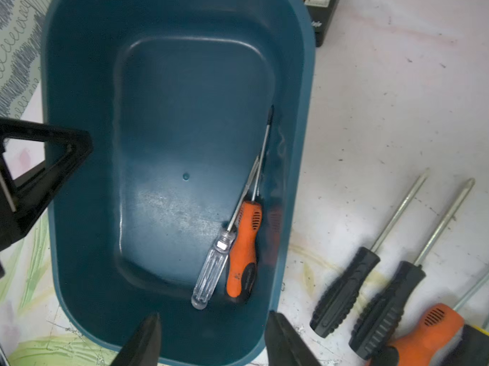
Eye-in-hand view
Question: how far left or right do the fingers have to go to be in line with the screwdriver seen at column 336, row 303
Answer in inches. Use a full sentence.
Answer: Measured sideways from the fingers, the position of the screwdriver seen at column 336, row 303 is 3.8 in right.

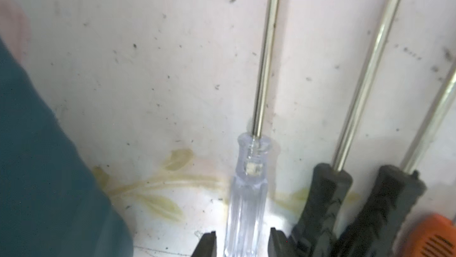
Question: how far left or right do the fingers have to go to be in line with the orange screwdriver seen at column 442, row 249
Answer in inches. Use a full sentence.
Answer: Measured sideways from the fingers, the position of the orange screwdriver seen at column 442, row 249 is 3.0 in right.

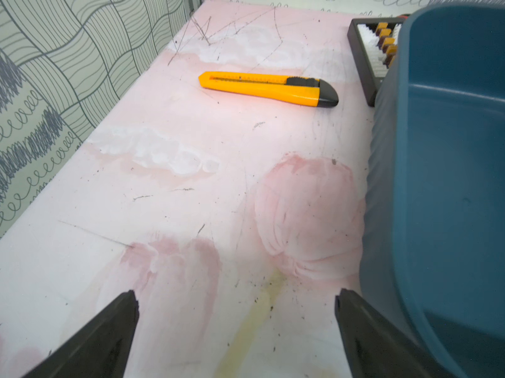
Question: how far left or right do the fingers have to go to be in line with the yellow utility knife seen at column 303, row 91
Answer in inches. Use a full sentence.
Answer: Measured sideways from the fingers, the position of the yellow utility knife seen at column 303, row 91 is 2.7 in right.

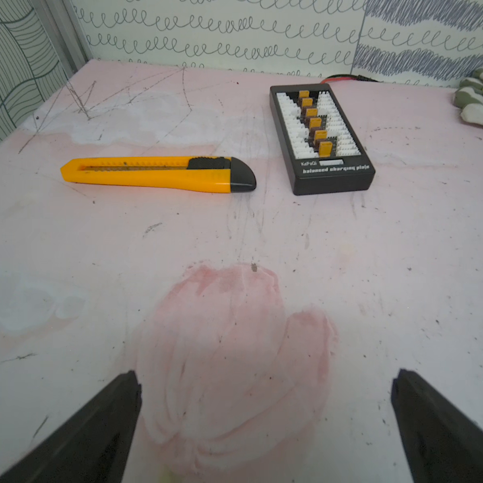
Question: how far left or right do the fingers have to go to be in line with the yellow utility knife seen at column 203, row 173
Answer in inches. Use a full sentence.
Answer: Measured sideways from the fingers, the position of the yellow utility knife seen at column 203, row 173 is 2.1 in left.

